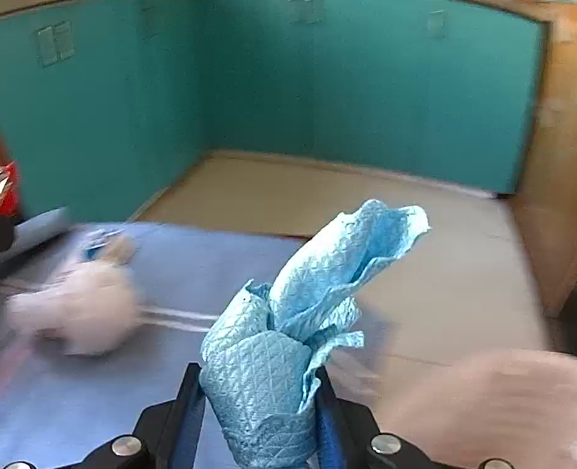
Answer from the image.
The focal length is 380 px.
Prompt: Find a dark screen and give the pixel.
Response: The camera can't see the dark screen from here.

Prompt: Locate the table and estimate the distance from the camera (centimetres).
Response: (36, 433), 20.2 cm

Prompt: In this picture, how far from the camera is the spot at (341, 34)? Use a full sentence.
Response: Relative to the camera, the spot at (341, 34) sits at a depth of 121.2 cm.

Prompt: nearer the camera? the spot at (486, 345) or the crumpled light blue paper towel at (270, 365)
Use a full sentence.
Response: Between the spot at (486, 345) and the crumpled light blue paper towel at (270, 365), the lens is nearest to the crumpled light blue paper towel at (270, 365).

